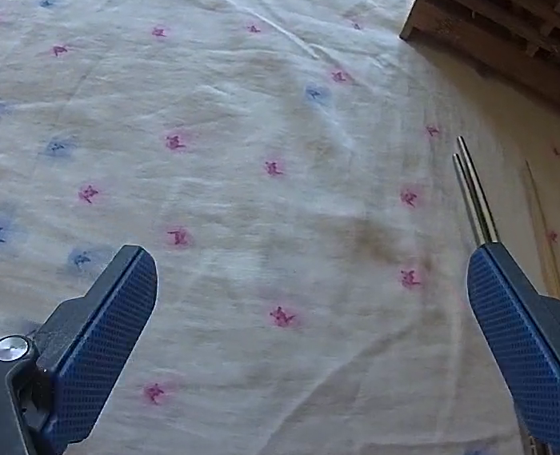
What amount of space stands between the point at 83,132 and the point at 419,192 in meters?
0.133

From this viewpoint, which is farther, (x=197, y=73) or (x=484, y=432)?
(x=197, y=73)

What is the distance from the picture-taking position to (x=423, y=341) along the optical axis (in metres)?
0.164

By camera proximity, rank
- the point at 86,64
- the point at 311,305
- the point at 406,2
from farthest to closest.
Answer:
the point at 406,2, the point at 86,64, the point at 311,305

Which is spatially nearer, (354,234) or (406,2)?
(354,234)

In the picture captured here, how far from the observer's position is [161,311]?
14.9cm

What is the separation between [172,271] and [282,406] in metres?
0.054

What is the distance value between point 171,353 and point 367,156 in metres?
0.109

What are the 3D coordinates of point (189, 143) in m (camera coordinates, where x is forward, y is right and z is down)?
(0.180, -0.034, -0.031)

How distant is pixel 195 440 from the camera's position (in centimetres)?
13.3

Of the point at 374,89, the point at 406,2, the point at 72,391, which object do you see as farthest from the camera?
the point at 406,2

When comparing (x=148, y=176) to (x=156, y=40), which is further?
(x=156, y=40)

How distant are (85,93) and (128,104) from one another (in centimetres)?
1.9

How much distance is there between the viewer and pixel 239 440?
0.446 feet

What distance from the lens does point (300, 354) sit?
0.501 feet

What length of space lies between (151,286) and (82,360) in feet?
0.120

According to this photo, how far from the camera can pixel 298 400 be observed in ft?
0.478

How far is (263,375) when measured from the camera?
0.483 feet

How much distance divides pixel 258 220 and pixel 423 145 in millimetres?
85

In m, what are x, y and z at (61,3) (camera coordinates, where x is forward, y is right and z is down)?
(0.198, -0.105, -0.099)

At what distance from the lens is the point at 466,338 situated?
0.548 feet

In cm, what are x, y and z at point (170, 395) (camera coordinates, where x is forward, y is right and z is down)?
(13.8, -3.2, 5.0)

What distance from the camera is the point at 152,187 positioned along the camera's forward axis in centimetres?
16.8
